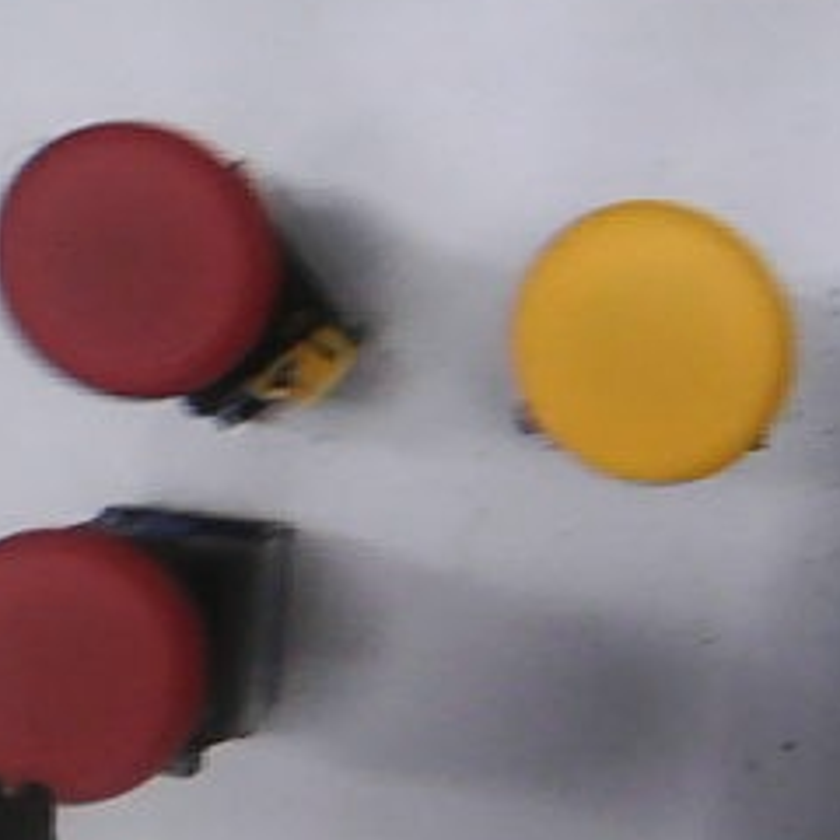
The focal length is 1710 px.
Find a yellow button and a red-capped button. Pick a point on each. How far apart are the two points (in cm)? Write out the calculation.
Yellow button: at (656, 337), depth ≈ 22.9 cm
Red-capped button: at (64, 635), depth ≈ 23.3 cm
Offset across the image ≈ 8.9 cm
Depth offset = 23.3 − 22.9 = 0.4 cm
Distance = √(offset across the image² + depth offset²) = √(8.9² + 0.4²) = 8.9 cm
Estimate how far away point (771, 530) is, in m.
0.303
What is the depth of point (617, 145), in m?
0.303
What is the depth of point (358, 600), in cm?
30.7
